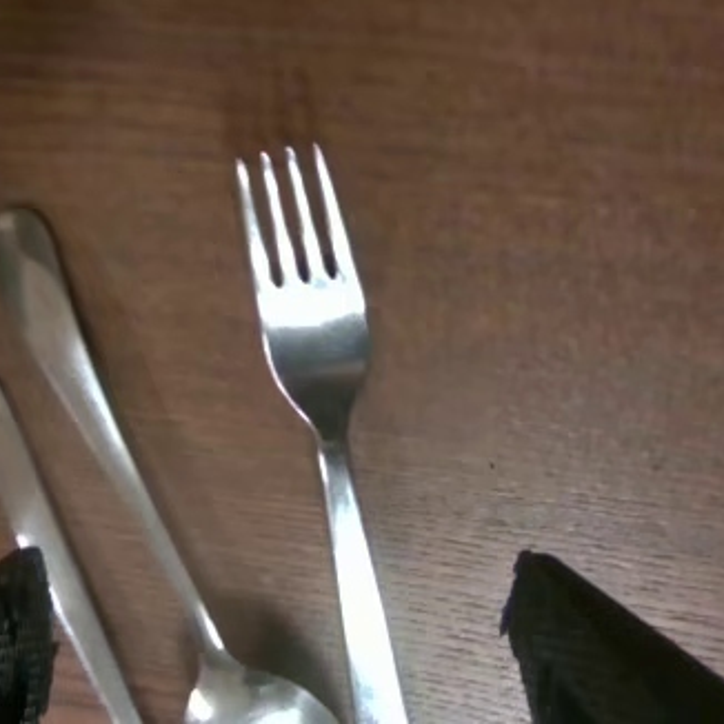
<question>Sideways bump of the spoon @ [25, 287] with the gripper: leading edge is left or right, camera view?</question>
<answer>left</answer>
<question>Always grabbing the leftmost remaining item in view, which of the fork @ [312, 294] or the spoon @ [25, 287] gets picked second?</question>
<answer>the fork</answer>
